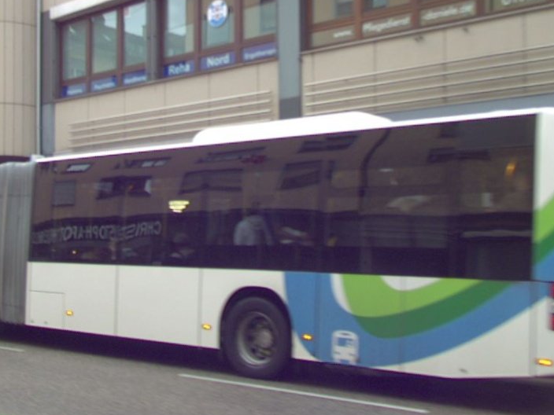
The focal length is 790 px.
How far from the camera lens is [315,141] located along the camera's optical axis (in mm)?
8655

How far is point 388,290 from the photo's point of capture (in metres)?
7.96

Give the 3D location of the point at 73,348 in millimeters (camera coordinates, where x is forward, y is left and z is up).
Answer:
(11373, 3020, -2039)

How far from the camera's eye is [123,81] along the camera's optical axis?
58.5 feet

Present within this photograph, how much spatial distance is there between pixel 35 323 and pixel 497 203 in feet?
21.6

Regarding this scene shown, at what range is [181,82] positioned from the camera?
54.0 ft

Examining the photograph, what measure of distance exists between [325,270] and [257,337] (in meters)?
1.36

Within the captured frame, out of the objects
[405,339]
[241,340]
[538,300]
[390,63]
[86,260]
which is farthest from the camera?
[390,63]

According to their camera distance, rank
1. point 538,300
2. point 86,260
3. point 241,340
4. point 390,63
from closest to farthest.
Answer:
1. point 538,300
2. point 241,340
3. point 86,260
4. point 390,63

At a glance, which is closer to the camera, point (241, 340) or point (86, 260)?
point (241, 340)

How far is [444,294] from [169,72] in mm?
10799

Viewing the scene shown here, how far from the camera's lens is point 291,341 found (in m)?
8.58

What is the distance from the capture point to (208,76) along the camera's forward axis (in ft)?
52.6

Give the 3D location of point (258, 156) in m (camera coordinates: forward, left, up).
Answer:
(9.32, 0.23, 0.59)

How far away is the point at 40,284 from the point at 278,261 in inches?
167

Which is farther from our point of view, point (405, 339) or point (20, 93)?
point (20, 93)

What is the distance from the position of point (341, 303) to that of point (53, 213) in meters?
4.99

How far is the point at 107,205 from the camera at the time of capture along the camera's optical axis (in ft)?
45.7

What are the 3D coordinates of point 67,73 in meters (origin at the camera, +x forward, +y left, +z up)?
(19.07, 5.21, 3.23)

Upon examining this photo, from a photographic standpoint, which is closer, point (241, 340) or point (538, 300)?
point (538, 300)

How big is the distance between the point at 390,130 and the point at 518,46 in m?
5.20

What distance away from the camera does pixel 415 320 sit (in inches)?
305

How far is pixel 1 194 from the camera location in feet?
39.3
